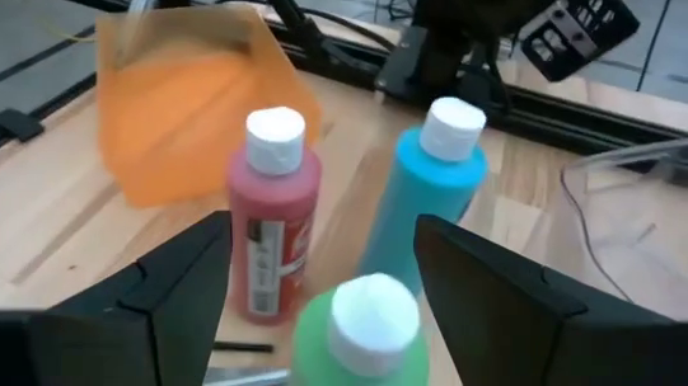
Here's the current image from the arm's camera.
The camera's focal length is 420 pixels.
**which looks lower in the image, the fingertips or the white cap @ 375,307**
The white cap @ 375,307.

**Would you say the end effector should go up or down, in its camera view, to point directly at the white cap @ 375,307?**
Down.

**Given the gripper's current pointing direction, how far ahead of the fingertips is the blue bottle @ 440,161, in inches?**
4.2 inches.

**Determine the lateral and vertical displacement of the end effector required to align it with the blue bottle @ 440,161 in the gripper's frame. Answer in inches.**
Right 2.7 inches, then down 0.8 inches.

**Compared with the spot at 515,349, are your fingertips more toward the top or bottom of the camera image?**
Top.

